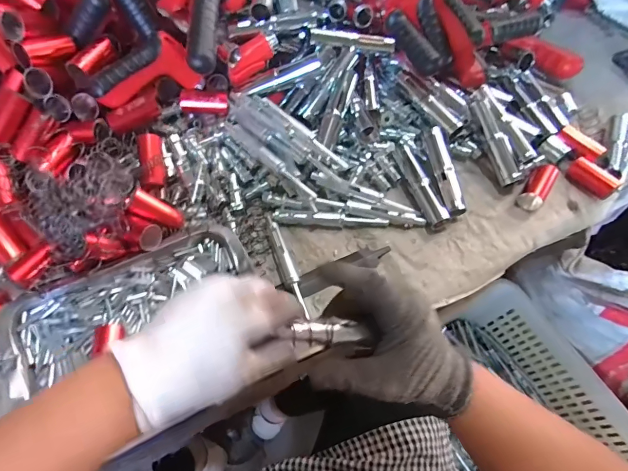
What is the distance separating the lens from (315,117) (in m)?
0.54

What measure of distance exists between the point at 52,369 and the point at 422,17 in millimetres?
652

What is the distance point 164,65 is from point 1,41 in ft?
0.59

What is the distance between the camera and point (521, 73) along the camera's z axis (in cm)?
65.4

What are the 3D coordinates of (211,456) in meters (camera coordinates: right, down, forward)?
(-0.232, 0.496, 0.809)

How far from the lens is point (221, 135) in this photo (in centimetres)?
51.8

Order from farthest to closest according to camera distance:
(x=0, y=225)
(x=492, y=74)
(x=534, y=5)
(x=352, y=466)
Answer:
(x=534, y=5), (x=492, y=74), (x=352, y=466), (x=0, y=225)

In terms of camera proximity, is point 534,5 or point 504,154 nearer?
point 504,154

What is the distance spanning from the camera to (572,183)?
23.07 inches

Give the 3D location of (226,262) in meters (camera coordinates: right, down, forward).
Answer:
(-0.103, 0.032, 0.439)

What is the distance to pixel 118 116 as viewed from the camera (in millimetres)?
458

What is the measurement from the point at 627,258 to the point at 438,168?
0.49 metres

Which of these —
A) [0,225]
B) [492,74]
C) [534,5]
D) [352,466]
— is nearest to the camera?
[0,225]

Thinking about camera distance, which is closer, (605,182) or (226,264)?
(226,264)

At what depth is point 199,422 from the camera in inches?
14.41

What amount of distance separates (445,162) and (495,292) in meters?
0.47

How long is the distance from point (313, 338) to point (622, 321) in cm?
61.0

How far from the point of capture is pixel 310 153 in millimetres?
504

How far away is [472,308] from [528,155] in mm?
498

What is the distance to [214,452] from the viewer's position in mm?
821

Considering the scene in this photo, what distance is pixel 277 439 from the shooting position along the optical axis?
0.87 metres

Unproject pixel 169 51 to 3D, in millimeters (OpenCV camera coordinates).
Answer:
(-184, -230, 490)

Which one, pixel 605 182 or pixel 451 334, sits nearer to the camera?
pixel 605 182
